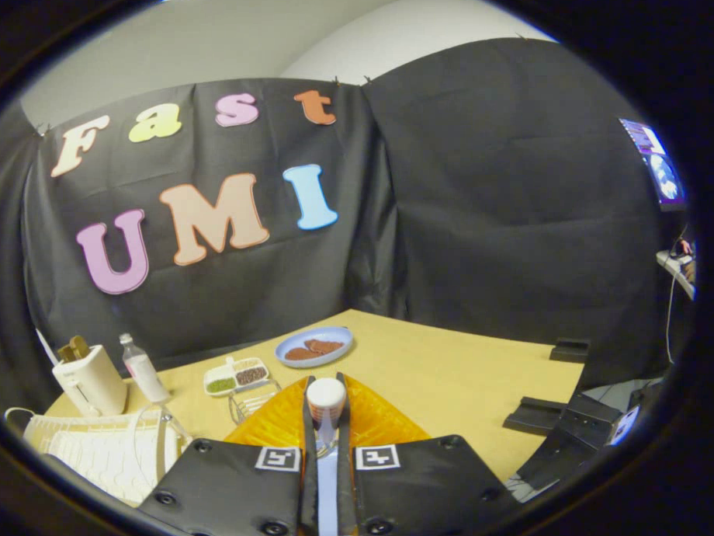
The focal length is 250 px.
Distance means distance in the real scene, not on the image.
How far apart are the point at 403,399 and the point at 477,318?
2.334 feet

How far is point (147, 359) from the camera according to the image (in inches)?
14.30

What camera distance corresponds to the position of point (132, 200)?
0.600 metres

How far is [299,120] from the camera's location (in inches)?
37.80

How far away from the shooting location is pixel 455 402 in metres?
0.309

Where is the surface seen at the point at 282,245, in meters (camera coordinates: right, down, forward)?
(-0.277, -0.097, 0.913)

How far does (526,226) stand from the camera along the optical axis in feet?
2.391

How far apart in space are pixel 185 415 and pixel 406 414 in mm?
421

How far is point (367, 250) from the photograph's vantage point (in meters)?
1.078

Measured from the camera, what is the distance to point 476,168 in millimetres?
817

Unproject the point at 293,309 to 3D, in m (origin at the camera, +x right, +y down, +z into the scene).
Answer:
(-0.236, 0.179, 0.920)

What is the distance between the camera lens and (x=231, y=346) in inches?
31.66

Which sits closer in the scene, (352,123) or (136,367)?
(136,367)

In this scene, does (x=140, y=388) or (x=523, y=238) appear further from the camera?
(x=523, y=238)

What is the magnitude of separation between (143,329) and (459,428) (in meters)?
0.958

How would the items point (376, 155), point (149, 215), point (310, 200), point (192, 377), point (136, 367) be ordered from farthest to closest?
point (376, 155) → point (310, 200) → point (149, 215) → point (192, 377) → point (136, 367)

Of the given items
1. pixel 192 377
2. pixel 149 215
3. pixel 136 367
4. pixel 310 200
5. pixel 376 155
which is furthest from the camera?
pixel 376 155

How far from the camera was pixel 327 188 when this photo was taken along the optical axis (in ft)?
3.323

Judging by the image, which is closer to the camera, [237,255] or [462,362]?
[462,362]

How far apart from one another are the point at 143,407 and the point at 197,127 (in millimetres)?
1107

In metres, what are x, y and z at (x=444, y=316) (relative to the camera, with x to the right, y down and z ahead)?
(0.386, 0.237, 1.047)

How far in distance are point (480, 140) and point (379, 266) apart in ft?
2.430

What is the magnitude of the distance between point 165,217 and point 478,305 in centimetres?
122.5
